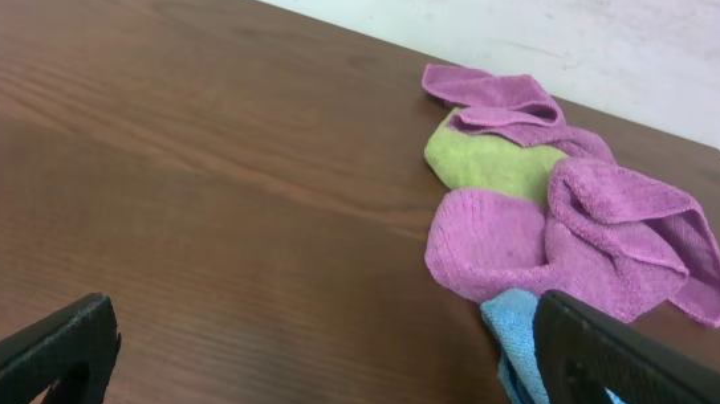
Compared with the violet-purple cloth located at <618, 247>, which side is the blue cloth located at <509, 309> on in the image, left or right?
Left.
I need the lime-green cloth located at <474, 160> at the violet-purple cloth located at <618, 247>. Do I move it left or right in the picture?
Right.
To reach the violet-purple cloth located at <618, 247> in this image, which way should the lime-green cloth located at <474, 160> go vertically?
Down.
Would you say the lime-green cloth located at <474, 160> is closer to the viewer than the blue cloth located at <509, 309>, or farther from the viewer?
Farther.
Relative to the violet-purple cloth located at <618, 247>, is the blue cloth located at <509, 309> up or down in the image?
Down.
